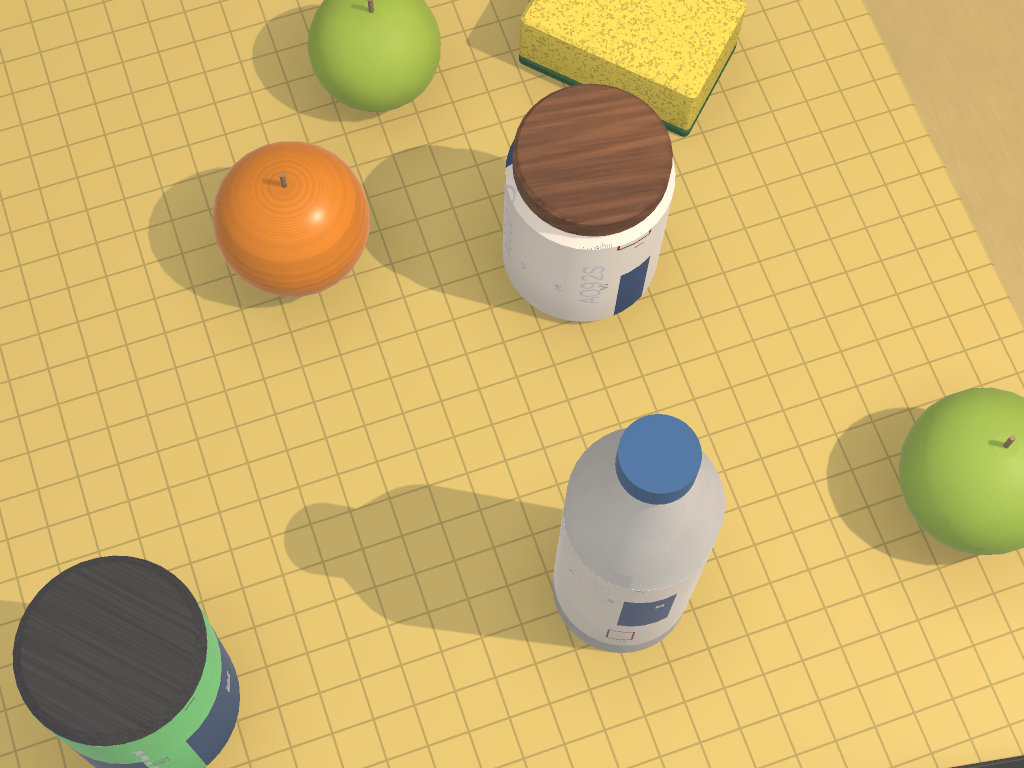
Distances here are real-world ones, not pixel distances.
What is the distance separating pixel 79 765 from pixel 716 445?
32.0cm

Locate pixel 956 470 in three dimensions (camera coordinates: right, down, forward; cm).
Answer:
(19.0, 3.7, 75.2)

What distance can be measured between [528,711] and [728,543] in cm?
12.0

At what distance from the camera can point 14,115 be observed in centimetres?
87.7

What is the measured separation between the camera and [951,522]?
75.9 centimetres

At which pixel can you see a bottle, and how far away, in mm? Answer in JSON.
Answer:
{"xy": [636, 533], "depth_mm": 650}

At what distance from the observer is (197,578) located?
2.600 feet

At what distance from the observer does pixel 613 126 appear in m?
0.763

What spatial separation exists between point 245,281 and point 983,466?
34.2 cm

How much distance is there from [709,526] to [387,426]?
0.684 feet

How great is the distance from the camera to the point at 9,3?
90.1 centimetres

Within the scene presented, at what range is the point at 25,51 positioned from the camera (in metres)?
0.891

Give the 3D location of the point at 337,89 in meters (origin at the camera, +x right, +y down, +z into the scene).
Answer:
(-0.084, -0.142, 0.847)

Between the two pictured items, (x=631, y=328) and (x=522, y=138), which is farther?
(x=631, y=328)

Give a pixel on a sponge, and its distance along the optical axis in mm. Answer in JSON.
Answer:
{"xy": [636, 48], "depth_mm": 852}

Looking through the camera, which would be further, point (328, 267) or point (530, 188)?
point (328, 267)

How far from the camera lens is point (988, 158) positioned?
1.730 meters

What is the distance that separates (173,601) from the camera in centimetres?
67.6

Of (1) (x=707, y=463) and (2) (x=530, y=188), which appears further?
(2) (x=530, y=188)
